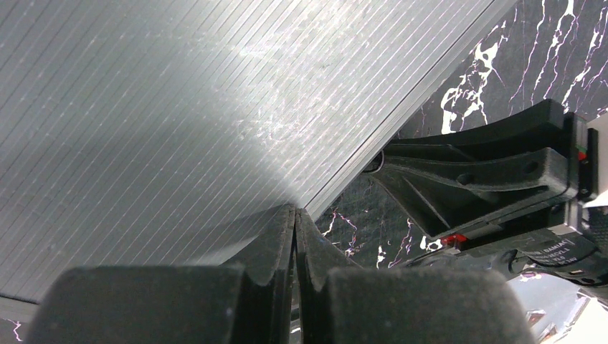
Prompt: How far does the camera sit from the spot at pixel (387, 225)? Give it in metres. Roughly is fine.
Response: 0.34 metres.

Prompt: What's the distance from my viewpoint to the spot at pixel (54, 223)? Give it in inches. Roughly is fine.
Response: Close to 4 inches.

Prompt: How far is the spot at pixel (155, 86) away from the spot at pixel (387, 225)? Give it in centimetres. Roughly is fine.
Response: Looks like 29 centimetres.

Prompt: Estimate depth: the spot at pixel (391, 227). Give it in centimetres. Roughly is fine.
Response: Estimated at 35 centimetres.

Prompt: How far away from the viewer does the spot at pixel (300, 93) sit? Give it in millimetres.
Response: 123 millimetres from the camera.

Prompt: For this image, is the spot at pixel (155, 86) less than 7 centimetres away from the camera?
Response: Nope.

